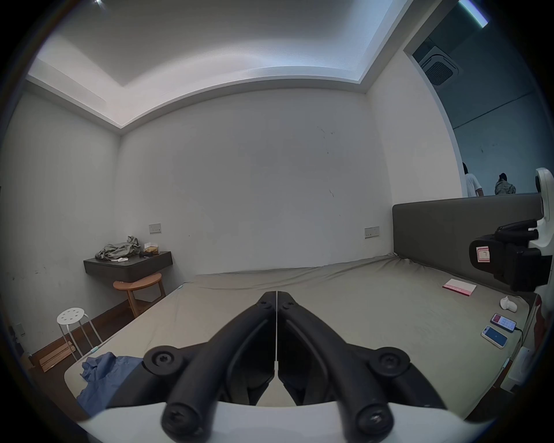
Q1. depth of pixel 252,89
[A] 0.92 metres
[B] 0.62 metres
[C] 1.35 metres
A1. C

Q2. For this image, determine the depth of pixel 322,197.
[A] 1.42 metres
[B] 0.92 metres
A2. A

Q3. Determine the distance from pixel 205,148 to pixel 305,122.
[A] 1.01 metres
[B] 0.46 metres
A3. A

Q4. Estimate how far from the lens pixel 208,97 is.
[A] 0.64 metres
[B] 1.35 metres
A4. B

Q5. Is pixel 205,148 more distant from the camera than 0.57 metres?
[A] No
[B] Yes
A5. B

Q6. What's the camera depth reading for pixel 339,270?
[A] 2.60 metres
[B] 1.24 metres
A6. B

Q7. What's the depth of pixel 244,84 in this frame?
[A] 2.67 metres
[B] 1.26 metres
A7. B

